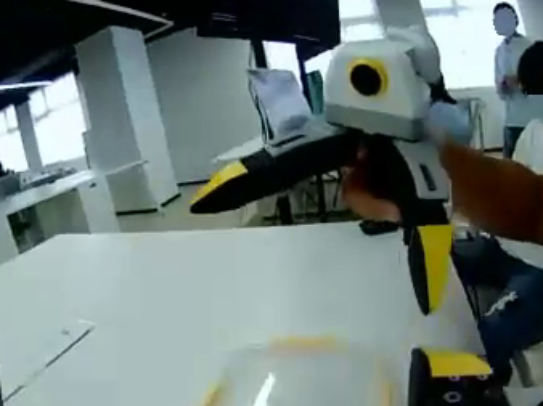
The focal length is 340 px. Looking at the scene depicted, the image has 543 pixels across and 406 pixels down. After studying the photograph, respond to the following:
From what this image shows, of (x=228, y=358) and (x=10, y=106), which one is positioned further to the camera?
(x=10, y=106)

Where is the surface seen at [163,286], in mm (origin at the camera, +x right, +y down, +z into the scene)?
(-198, 157, 596)

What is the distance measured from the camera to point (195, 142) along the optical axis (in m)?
4.797

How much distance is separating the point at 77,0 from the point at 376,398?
151.40 inches

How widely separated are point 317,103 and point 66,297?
4.599 ft

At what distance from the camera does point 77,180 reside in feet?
9.165

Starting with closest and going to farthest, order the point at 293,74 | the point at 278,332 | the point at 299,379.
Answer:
the point at 299,379
the point at 278,332
the point at 293,74

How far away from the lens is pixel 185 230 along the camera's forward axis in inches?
122.90

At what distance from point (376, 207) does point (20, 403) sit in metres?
0.464

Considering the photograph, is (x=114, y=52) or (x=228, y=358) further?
(x=114, y=52)

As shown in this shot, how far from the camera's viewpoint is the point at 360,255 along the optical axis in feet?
1.968

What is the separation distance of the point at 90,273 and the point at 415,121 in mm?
734

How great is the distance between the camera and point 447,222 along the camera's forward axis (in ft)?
0.550

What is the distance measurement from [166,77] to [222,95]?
92.3cm

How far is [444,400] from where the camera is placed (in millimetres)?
70

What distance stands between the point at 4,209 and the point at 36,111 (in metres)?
3.532

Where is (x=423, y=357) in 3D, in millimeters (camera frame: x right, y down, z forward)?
(54, 51, 98)

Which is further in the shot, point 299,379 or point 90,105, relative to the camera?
point 90,105

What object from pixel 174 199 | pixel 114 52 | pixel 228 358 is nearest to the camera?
pixel 228 358

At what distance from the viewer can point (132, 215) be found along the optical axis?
392.6 cm

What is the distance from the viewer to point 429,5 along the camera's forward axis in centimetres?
373.4

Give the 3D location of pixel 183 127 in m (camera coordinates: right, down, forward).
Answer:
(-1.261, -1.113, 4.768)

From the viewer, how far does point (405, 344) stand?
358mm
